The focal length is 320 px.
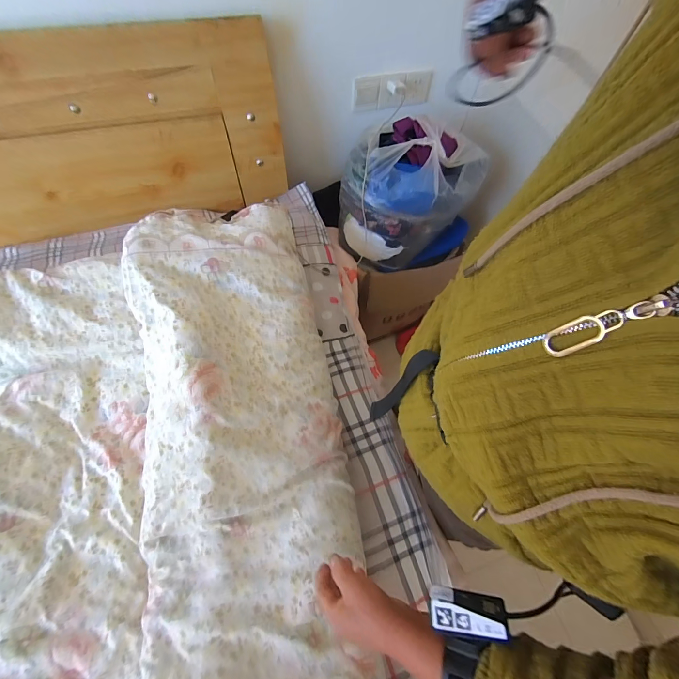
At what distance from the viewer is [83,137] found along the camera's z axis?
78.9cm

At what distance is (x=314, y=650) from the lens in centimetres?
45.9

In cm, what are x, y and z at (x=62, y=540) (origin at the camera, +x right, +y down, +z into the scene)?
(-48.1, 34.9, 55.4)

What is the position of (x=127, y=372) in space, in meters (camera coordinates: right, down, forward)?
(-0.448, 0.070, 0.673)

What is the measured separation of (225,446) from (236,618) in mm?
243

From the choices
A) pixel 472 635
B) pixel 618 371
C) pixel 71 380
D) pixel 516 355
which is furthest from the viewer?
pixel 71 380

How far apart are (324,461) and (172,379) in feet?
1.050

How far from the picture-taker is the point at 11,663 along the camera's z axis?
47.5 centimetres

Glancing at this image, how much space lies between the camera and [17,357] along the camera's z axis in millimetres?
655

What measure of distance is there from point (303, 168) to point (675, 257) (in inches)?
43.57

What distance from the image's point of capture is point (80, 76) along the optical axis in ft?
2.354

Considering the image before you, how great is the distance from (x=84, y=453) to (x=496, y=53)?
0.966 meters

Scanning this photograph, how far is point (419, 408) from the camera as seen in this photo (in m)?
0.376

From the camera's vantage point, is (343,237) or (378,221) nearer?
(378,221)

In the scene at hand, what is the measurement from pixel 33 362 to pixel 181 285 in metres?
0.363

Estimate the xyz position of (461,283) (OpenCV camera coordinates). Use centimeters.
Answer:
(11.0, -5.1, 28.7)

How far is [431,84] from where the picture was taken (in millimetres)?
1052

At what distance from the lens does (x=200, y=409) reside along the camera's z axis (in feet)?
1.771

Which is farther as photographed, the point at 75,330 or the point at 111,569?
the point at 75,330

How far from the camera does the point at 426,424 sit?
1.201 feet

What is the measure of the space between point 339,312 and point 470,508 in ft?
2.032

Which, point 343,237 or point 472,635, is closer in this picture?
point 472,635

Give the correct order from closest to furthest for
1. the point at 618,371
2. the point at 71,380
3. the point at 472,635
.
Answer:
the point at 618,371 < the point at 472,635 < the point at 71,380
